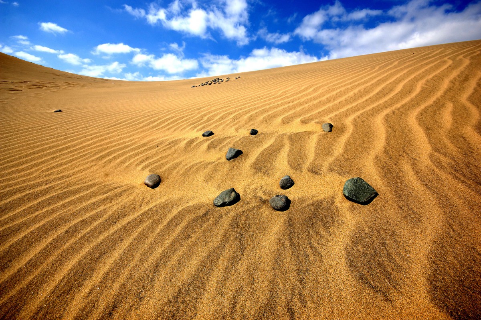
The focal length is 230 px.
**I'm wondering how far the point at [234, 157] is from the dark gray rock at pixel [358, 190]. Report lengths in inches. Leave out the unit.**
25.0

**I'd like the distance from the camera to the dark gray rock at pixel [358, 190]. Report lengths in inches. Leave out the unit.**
35.6

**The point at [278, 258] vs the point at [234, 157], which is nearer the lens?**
point at [278, 258]

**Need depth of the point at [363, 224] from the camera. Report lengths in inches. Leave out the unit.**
32.0

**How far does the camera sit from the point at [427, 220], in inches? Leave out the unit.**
30.8

